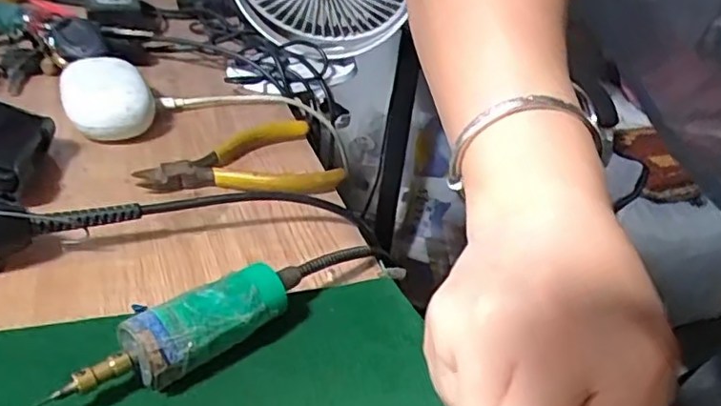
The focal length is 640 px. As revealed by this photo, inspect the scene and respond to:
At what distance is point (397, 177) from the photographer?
1457mm

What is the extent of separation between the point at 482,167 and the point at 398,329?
96 millimetres

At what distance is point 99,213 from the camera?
1.036ft

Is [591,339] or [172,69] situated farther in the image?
[172,69]

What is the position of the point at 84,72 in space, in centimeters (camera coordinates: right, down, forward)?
(-19.4, -9.2, 45.3)

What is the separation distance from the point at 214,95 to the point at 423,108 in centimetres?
92.2

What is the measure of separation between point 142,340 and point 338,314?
92mm

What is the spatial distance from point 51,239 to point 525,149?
0.229 meters

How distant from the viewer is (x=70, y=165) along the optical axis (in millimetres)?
397

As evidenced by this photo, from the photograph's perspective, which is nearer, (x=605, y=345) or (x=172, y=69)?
(x=605, y=345)

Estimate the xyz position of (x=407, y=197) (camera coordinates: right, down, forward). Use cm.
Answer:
(11.0, -1.2, 150.2)

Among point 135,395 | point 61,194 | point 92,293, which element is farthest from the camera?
point 61,194

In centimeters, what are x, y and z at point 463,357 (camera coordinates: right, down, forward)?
(2.8, 4.3, 17.6)

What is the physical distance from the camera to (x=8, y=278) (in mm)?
303

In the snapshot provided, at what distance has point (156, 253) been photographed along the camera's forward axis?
1.077ft

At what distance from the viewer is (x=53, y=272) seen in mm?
310

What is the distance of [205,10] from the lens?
0.672 metres

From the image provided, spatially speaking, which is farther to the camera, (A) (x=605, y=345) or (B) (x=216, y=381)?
(B) (x=216, y=381)

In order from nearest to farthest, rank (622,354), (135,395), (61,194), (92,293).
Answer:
1. (622,354)
2. (135,395)
3. (92,293)
4. (61,194)

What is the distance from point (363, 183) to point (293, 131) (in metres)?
1.116

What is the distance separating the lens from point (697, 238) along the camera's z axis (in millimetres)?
1094

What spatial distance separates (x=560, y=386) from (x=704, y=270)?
1.073m

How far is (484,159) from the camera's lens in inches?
9.12
